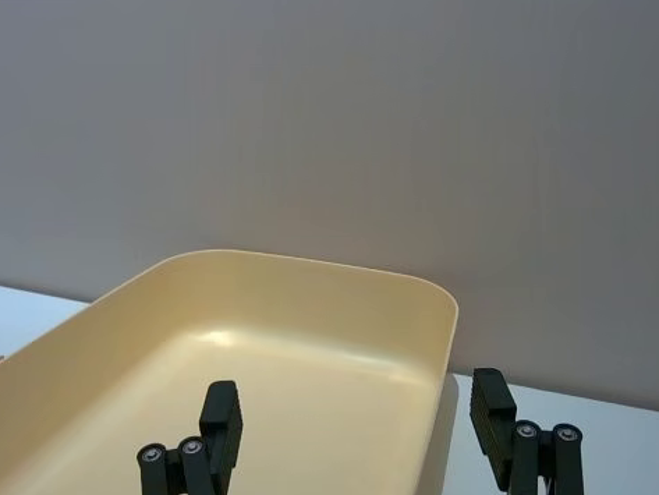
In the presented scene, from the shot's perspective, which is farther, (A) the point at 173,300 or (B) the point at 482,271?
(A) the point at 173,300

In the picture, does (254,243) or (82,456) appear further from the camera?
(254,243)

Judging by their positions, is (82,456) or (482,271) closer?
(82,456)

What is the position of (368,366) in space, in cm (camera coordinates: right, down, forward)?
(3.3, 9.9, 45.2)

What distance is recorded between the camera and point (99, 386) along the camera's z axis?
400 millimetres

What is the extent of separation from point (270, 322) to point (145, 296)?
10.6 cm

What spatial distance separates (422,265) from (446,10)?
18.6 centimetres

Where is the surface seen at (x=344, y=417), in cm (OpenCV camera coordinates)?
(1.1, 12.6, 40.0)

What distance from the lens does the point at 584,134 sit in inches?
14.55

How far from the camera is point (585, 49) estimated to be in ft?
1.155

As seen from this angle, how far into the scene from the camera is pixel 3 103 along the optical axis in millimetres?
499

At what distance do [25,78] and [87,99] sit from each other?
0.060 m

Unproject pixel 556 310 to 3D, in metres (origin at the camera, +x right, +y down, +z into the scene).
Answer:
(0.176, 0.049, 0.417)

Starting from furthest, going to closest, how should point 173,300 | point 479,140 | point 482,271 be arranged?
point 173,300, point 482,271, point 479,140

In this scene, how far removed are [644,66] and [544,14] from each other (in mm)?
72

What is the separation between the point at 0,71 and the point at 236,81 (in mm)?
222

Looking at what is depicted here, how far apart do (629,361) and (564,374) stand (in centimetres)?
4.9

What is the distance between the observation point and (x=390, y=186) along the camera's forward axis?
0.423 m

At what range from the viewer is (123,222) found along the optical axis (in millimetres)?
510

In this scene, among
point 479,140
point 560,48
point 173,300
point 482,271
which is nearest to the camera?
point 560,48

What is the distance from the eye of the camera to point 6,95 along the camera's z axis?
0.495 m

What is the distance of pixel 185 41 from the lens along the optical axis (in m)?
0.429

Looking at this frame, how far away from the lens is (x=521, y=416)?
40.6cm
